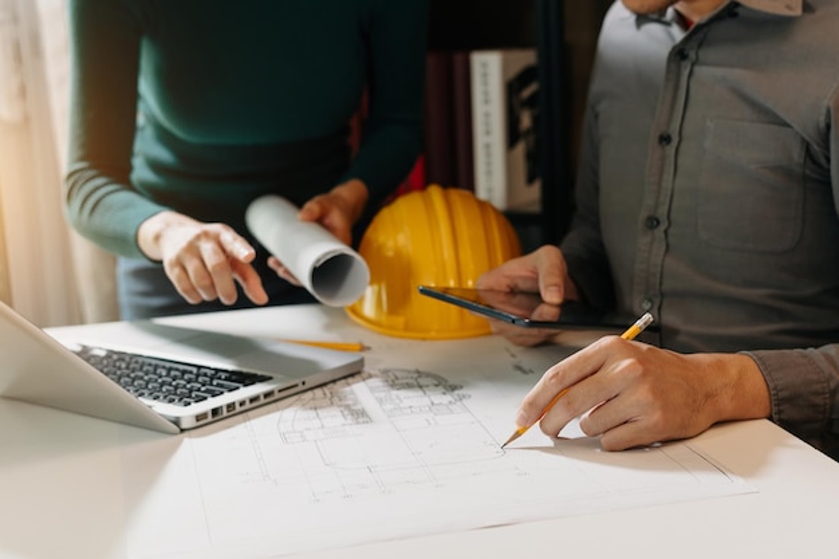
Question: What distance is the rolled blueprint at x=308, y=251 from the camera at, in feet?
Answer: 5.5 ft from the camera.

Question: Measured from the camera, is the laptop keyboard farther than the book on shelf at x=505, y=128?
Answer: no

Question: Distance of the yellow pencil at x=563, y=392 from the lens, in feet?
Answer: About 4.5 ft.

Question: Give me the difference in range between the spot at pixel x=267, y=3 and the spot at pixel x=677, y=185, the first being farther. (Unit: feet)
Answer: Approximately 0.9 ft.

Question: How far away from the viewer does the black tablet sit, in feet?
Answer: Approximately 5.3 ft.

